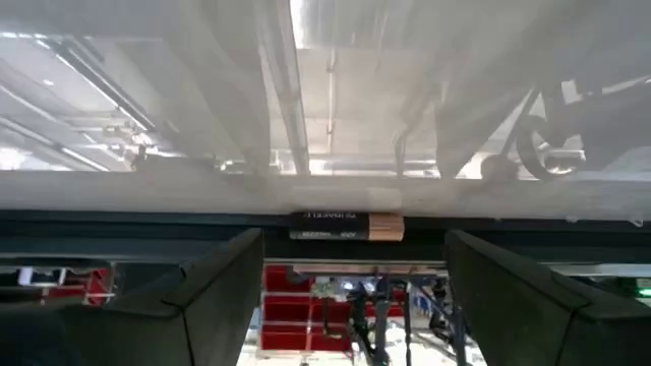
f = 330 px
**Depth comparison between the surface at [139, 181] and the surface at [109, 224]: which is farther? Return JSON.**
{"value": "surface at [109, 224]"}

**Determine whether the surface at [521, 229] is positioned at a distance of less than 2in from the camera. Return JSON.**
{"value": false}

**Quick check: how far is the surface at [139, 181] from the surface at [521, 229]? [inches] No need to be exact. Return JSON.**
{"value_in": 6}

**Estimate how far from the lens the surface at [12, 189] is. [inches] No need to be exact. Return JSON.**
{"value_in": 4}

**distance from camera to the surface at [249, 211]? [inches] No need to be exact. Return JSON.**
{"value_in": 5}

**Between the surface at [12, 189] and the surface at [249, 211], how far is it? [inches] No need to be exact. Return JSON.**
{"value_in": 3}

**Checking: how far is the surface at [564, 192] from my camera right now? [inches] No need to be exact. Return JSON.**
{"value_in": 4}

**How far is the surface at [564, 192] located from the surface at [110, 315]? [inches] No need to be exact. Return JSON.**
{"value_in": 4}

